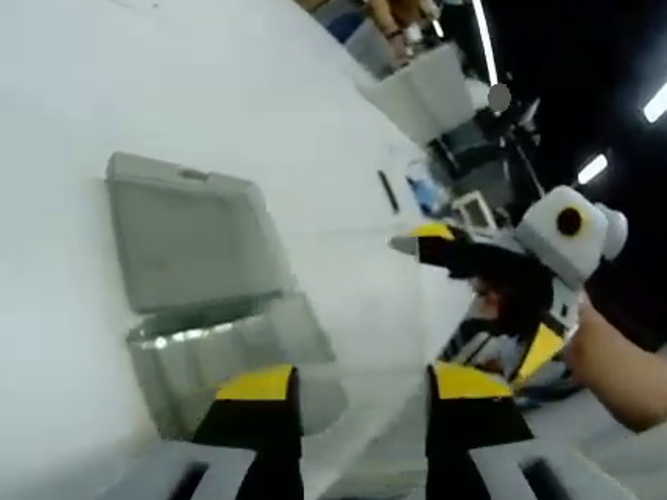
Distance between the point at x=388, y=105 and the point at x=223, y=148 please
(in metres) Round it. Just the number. 1.03
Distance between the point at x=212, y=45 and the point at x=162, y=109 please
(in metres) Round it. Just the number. 0.20
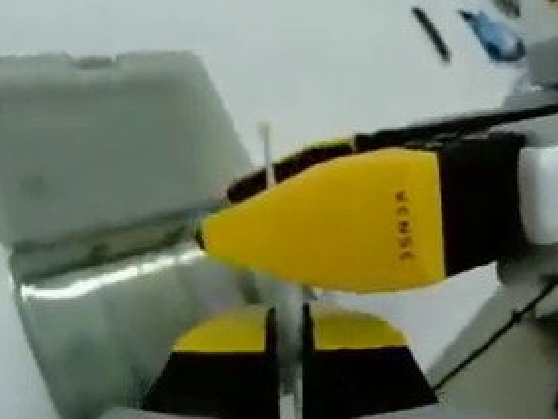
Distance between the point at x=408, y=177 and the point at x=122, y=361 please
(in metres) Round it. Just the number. 0.21
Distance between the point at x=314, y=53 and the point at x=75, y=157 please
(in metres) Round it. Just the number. 0.30
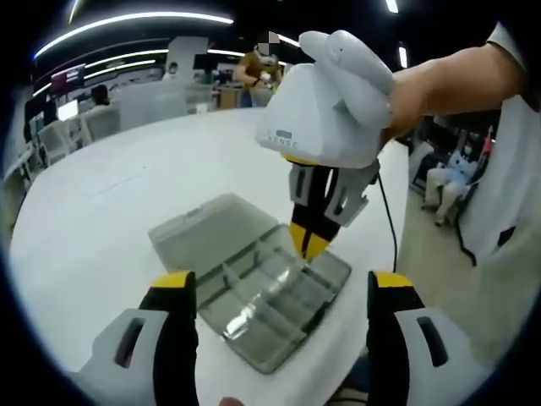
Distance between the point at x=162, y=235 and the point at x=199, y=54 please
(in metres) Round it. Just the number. 4.41
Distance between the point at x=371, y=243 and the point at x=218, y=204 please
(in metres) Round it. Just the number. 0.29
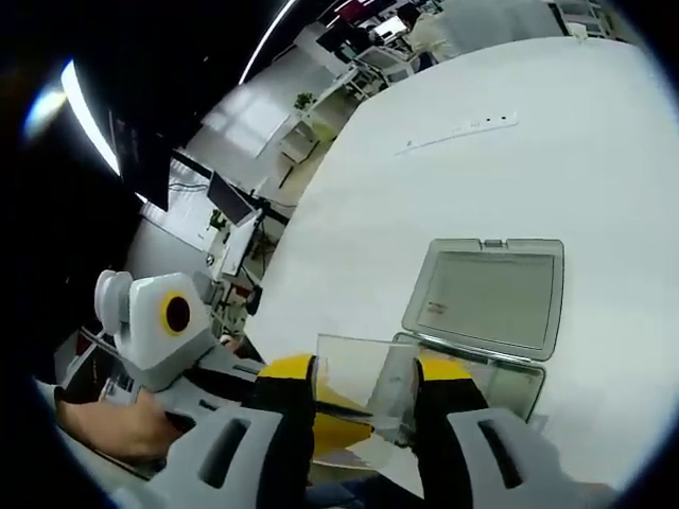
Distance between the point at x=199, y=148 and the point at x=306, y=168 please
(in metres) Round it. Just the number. 2.21
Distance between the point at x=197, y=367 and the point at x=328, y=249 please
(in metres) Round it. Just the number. 0.41
